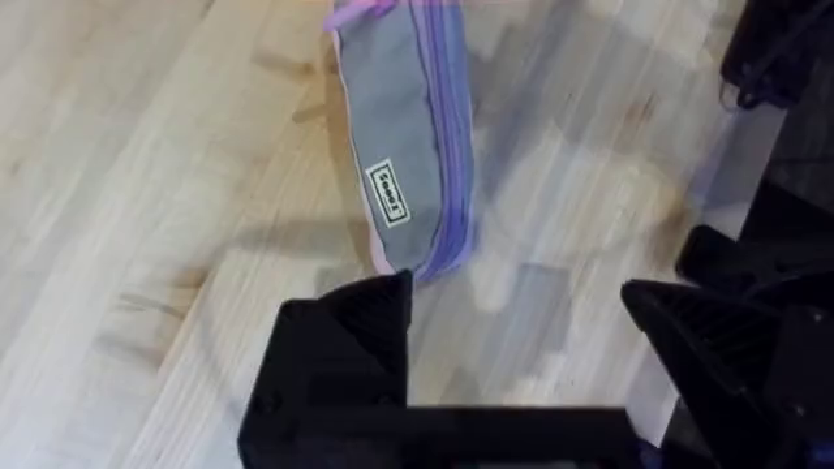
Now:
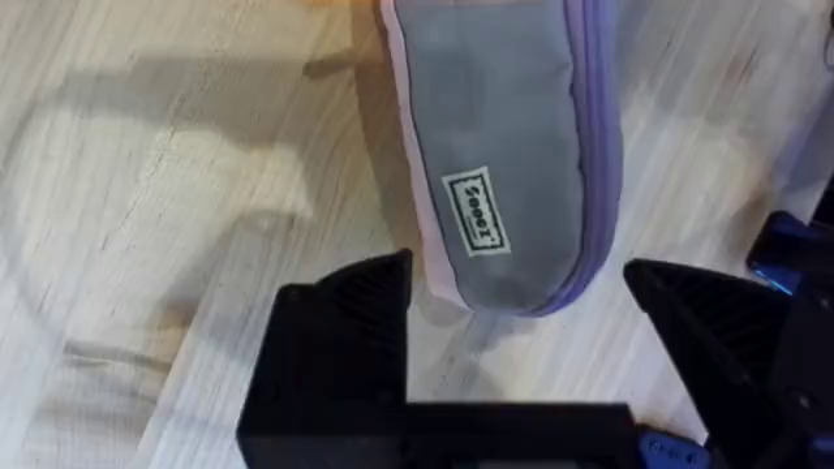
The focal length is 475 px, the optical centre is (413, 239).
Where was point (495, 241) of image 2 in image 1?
[402, 213]
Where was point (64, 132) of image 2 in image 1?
[141, 155]
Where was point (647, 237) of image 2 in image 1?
[570, 241]
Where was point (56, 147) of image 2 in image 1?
[135, 164]
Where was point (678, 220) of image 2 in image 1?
[599, 230]
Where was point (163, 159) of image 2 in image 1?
[197, 172]
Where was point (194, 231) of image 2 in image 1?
[212, 220]
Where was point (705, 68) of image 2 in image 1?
[607, 111]
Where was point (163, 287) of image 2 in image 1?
[188, 257]
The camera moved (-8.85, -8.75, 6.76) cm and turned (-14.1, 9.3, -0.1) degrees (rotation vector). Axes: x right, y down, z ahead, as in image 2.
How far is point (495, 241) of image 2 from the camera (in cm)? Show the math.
Match in image 1: (402, 213)
Lens distortion: small
Without the rotation = (402, 213) rotated by (14.1, -9.3, 0.1) degrees = (321, 90)
Parallax in x = 321 - 495 = -174 px
Pixels from centre = 321 - 413 = -92 px
Depth = (focal length * move right - pixels from centre * move ahead) / parallax = (475 * (-8.85) - (-92) * 6.76) / (-174) = (-4203.75 - (-621.92)) / (-174) = -3581.83 / (-174) = 20.6 cm
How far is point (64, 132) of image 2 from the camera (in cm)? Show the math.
Match in image 1: (141, 155)
Lens distortion: small
Without the rotation = (141, 155) rotated by (14.1, -9.3, 0.1) degrees = (-4, 6)
Parallax in y = 6 - 132 = -126 px
Pixels from centre = 6 - 239 = -233 px
Depth = (focal length * move down - pixels from centre * move ahead) / parallax = (475 * (-8.75) - (-233) * 6.76) / (-126) = (-4156.25 - (-1575.08)) / (-126) = -2581.17 / (-126) = 20.5 cm
